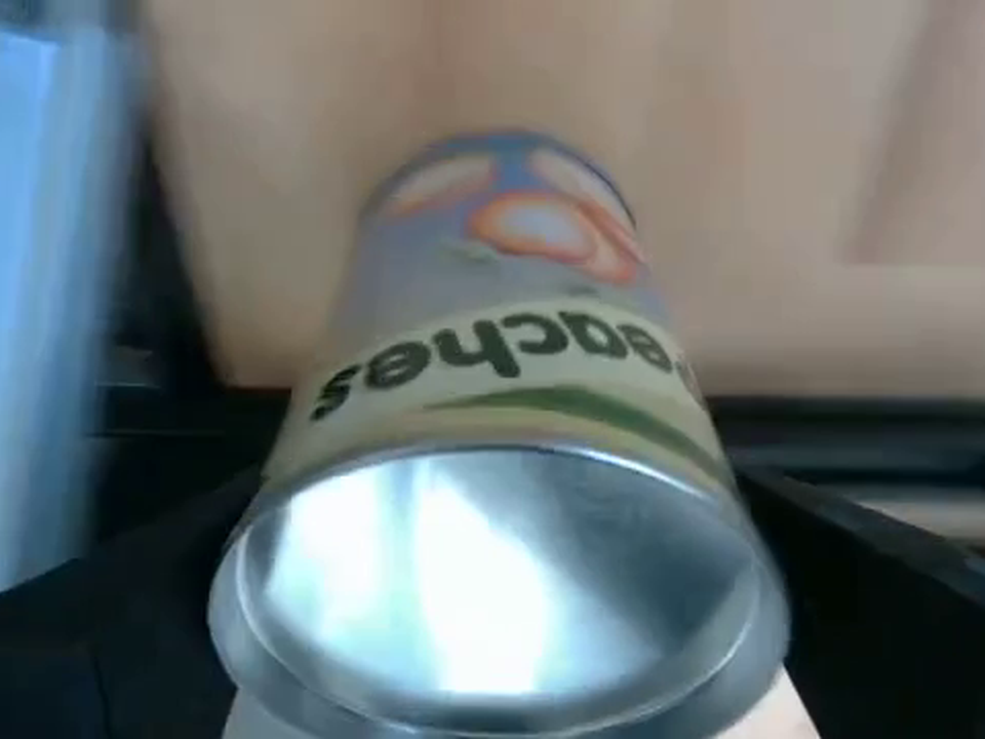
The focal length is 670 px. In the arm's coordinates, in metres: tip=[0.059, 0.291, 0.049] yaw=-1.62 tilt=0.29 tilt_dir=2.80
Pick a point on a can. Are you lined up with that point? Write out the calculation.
Can: at (499, 577)
Spot straight below the gripper: (519, 484)
Offset right in the picture: about -0.003 m
Offset up in the picture: about 0.007 m (measured in the arm's xy plane; from this camera angle, the point appears below the landing spot)
Picture right, in the arm's axes = (cos(yaw), sin(yaw)) = (cos(-1.62), sin(-1.62)) = (-0.049, -0.999)
Picture up, in the arm's axes = (-sin(yaw), cos(yaw)) = (0.999, -0.049)
Move = offset right * picture right + offset up * picture up = -0.003 * (-0.049, -0.999) + 0.007 * (0.999, -0.049) = (0.007, 0.003) m
Target = tip + move = (0.059, 0.291) + (0.007, 0.003) = (0.066, 0.294) m
Distance to move = sqrt(0.007^2 + 0.003^2) = 0.008 m
Lined up (within 0.02 m)? 0.008 < 0.02, so yes
